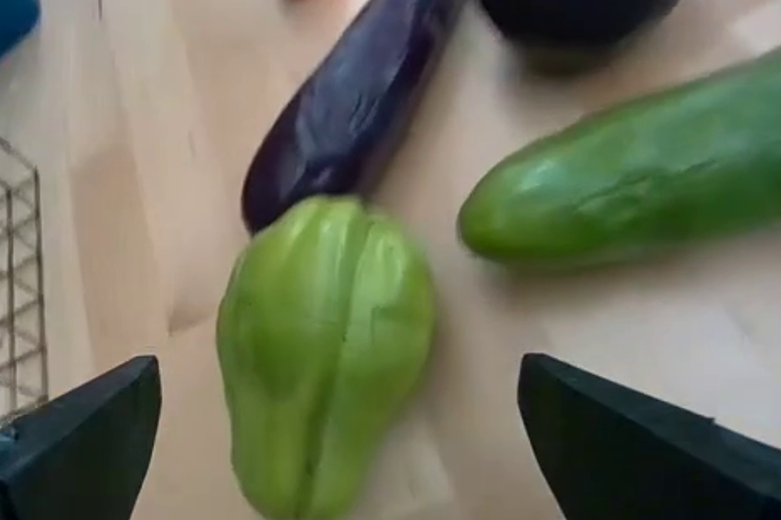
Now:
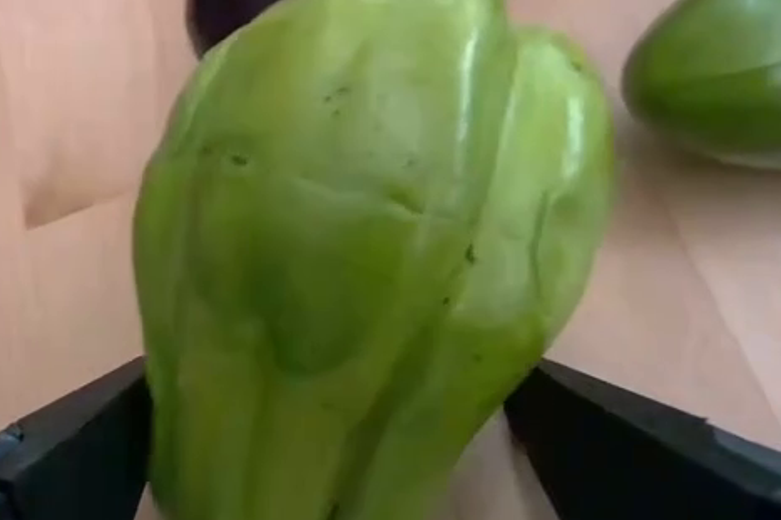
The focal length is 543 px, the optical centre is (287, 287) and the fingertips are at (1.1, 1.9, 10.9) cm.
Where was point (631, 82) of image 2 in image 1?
[462, 233]
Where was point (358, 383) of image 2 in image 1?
[300, 397]
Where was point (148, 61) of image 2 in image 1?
[226, 228]
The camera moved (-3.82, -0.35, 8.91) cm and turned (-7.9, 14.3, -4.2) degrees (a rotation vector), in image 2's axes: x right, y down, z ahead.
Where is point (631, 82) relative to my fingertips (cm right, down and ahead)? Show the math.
In image 1: (462, 233)
Lens distortion: small
Without the rotation = (462, 233) rotated by (7.9, -14.3, 4.2) degrees = (329, 168)
Shift in x = 329 - 631 = -302 px
Pixels from centre = 329 - 287 = 42 px
Depth = (focal length * move right - pixels from centre * move ahead) / shift = (543 * (-3.82) - 42 * 8.91) / (-302) = (-2074.26 - 374.22) / (-302) = -2448.48 / (-302) = 8.1 cm
Right of the camera = (x - centre x) * depth / focal length = (631 - 287) * 8.1 / 543 = 5.1 cm
Down from the camera = (y - centre y) * depth / focal length = (82 - 287) * 8.1 / 543 = -3.1 cm
From the fingertips = (right, down, depth) - fingertips = (5.1, -3.1, 8.1) - (1.1, 1.9, 10.9) = (4.0, -5.0, -2.8) cm
Is that point where the fingertips would close? no
